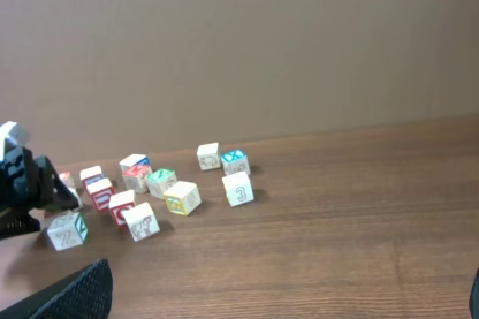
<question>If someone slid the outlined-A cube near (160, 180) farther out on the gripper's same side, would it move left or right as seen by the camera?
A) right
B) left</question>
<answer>B</answer>
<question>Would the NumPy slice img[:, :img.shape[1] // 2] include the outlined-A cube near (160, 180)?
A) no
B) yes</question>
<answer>B</answer>
